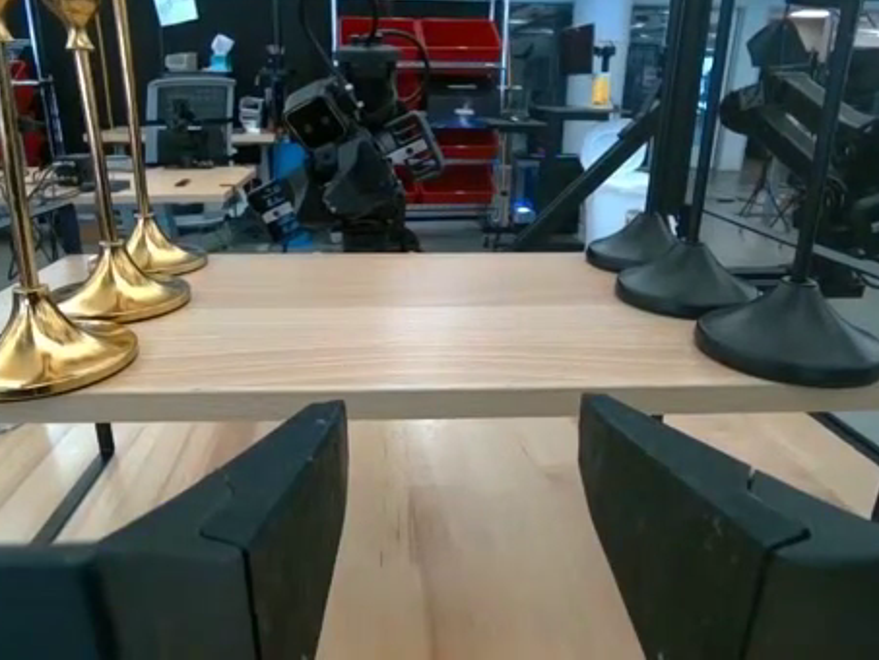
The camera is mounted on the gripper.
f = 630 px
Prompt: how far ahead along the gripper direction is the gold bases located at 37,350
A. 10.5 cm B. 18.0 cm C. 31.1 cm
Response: A

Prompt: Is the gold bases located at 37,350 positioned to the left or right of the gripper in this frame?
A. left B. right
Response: A

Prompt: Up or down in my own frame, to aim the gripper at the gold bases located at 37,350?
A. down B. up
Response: A

